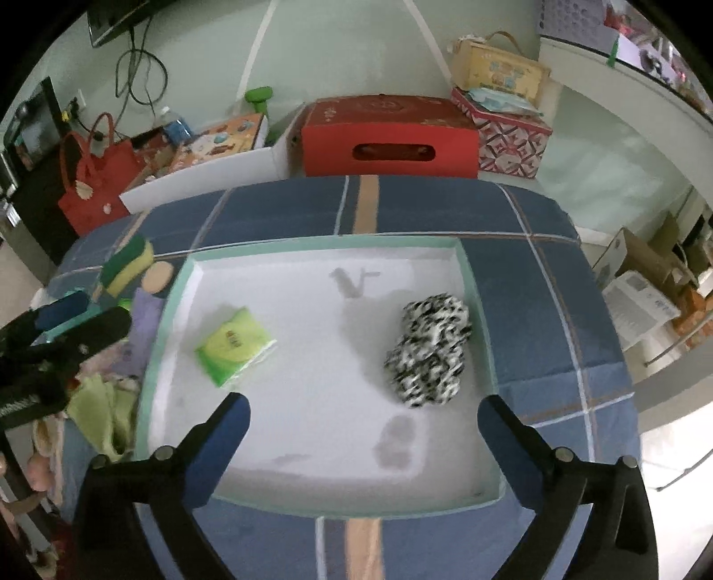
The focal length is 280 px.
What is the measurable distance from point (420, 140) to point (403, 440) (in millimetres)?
476

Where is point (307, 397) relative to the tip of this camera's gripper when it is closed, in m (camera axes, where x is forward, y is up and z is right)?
(0.083, -0.030, -0.045)

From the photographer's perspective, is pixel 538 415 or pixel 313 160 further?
pixel 313 160

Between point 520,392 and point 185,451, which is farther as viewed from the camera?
point 520,392

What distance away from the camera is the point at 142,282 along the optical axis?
280mm

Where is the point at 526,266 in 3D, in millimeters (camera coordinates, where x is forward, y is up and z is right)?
(265, 54, 185)

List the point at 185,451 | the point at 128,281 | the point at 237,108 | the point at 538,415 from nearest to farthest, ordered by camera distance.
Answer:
the point at 185,451 < the point at 538,415 < the point at 128,281 < the point at 237,108

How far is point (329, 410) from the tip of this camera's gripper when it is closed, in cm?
9.0

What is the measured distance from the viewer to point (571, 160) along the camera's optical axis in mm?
605

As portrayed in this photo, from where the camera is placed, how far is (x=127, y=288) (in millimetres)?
291

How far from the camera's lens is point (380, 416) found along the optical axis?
20.1 centimetres

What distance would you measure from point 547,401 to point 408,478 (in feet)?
0.44

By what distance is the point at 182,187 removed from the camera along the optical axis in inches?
16.24

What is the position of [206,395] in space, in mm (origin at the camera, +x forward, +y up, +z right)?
(214, -73, -141)

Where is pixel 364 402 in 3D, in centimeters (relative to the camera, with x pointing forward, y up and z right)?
(20.8, -6.9, 0.3)

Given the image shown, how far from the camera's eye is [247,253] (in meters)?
0.27

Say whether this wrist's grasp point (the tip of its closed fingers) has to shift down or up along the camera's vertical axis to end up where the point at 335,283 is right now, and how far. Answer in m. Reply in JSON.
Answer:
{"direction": "up", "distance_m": 0.067}

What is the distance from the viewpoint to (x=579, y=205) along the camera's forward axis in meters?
0.75

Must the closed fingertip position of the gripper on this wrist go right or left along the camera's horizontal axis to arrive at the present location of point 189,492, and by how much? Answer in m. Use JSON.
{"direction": "left", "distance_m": 0.050}

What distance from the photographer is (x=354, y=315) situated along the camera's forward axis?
248mm

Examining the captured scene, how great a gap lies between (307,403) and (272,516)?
0.332ft

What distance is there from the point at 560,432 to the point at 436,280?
0.19 m

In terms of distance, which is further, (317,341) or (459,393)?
(317,341)

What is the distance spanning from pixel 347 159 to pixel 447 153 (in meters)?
0.19

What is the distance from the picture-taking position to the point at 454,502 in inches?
6.36

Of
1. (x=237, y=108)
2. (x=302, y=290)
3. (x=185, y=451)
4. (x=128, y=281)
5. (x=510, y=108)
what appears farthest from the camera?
(x=237, y=108)

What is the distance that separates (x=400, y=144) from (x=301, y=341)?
15.94 inches
